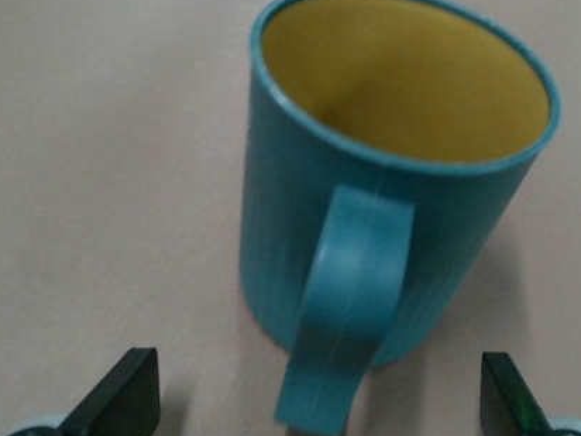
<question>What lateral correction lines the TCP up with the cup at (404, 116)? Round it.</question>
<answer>right by 1 in</answer>
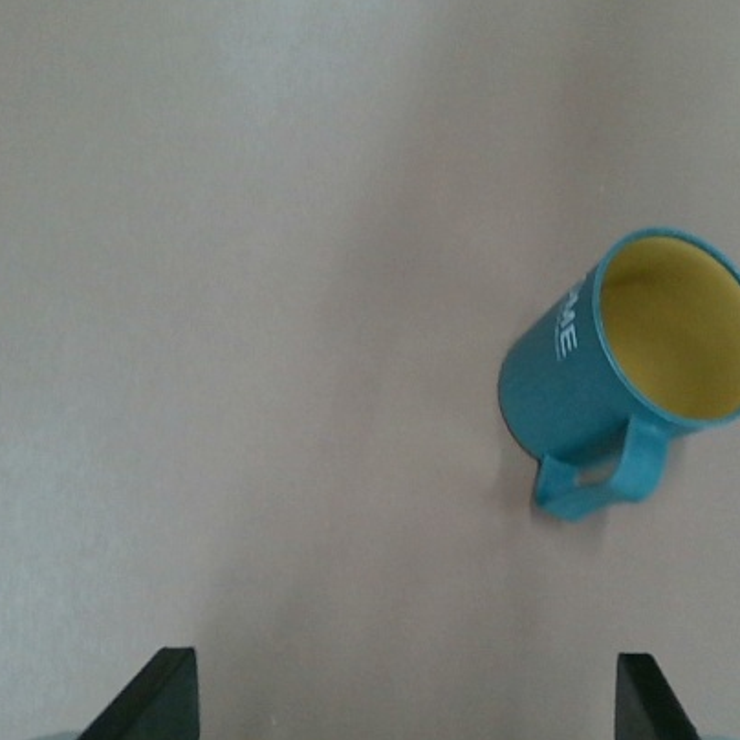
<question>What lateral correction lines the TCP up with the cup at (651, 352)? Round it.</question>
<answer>right by 4 in</answer>
